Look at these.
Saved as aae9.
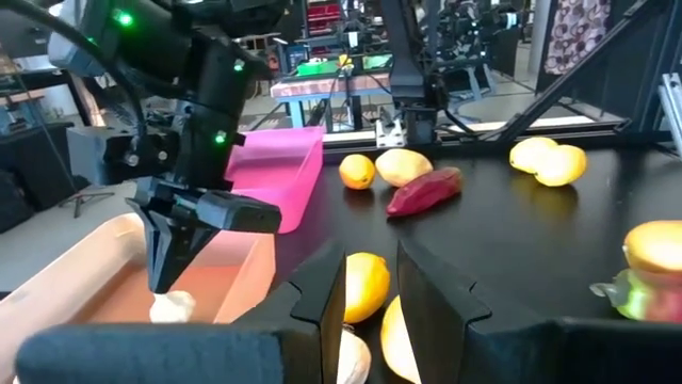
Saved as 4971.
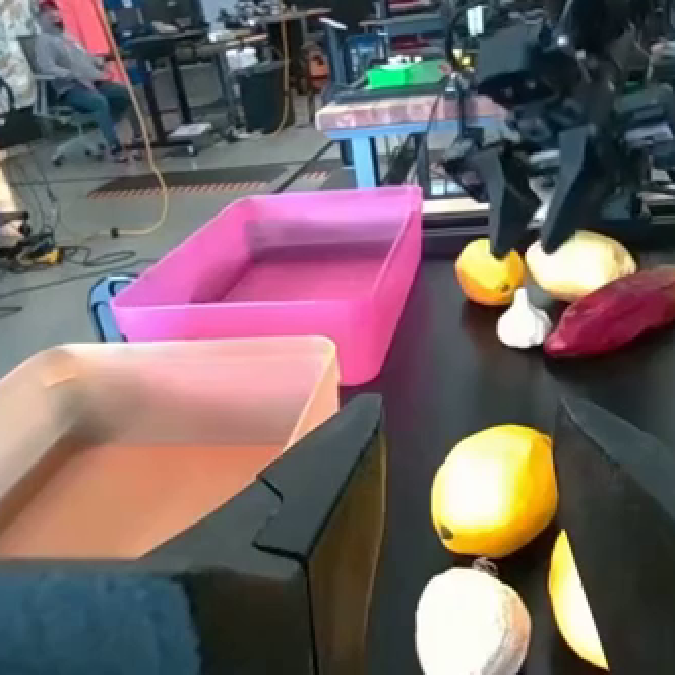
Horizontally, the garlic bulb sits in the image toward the right.
